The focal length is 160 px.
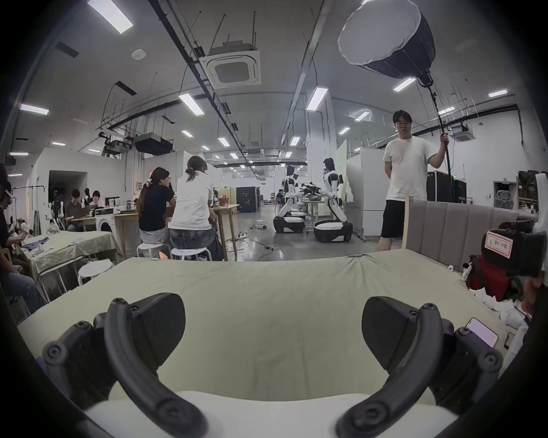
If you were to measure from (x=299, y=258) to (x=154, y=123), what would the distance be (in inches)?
298.71

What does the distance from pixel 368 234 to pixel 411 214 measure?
219.0 cm

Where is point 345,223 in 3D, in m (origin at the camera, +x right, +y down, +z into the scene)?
(1.257, 0.077, 2.719)

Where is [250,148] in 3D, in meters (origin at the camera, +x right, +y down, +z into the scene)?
(-1.261, -3.695, 7.901)

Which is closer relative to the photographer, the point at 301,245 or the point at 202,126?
the point at 301,245

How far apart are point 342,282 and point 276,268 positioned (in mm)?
336

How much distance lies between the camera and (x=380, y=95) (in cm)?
409.7

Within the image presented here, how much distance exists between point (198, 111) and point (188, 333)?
4.942 meters

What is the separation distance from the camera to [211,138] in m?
6.893

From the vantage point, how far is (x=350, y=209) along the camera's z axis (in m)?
3.409

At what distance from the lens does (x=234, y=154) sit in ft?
25.319

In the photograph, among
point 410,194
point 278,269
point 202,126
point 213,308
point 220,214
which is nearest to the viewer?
point 213,308

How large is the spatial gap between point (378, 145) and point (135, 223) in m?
8.898

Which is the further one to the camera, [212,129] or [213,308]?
[212,129]

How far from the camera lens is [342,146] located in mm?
3270

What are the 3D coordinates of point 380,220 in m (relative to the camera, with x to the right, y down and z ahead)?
(2.072, 0.017, 2.745)

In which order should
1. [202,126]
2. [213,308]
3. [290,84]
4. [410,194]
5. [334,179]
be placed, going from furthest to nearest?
[202,126]
[290,84]
[334,179]
[410,194]
[213,308]

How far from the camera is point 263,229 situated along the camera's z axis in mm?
4072

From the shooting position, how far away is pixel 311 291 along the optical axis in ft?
1.898

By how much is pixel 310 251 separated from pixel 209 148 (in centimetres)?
789.9

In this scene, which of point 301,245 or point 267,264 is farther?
point 301,245

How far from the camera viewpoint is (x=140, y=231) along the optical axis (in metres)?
1.236

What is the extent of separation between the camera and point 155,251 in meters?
1.206
